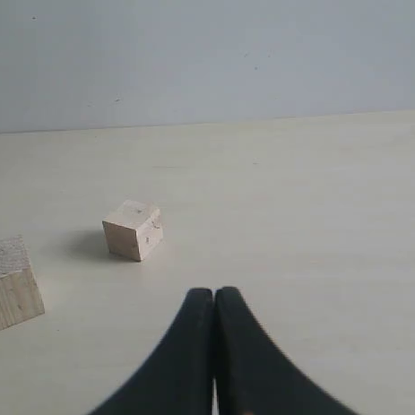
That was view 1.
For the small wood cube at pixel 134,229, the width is 6 cm.
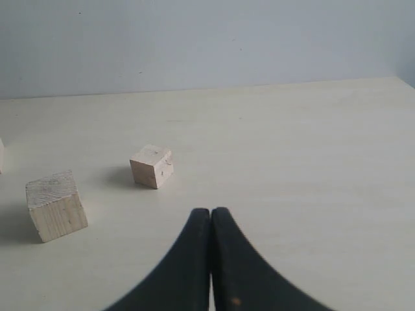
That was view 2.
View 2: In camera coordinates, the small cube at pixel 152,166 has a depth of 40 cm.
